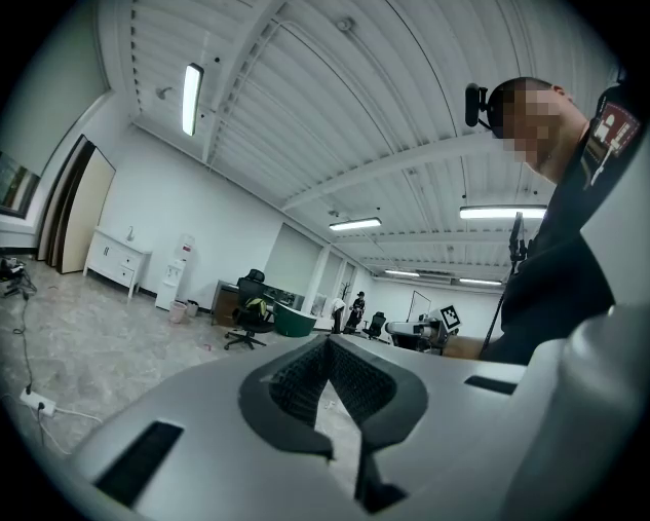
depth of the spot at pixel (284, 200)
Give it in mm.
3528 mm.
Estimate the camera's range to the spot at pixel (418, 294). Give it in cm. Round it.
292 cm.
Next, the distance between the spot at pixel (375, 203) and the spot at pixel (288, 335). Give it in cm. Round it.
347 cm.
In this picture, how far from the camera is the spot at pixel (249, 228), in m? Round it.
3.26 m.
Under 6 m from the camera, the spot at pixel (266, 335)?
Yes.
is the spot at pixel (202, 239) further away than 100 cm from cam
Yes.
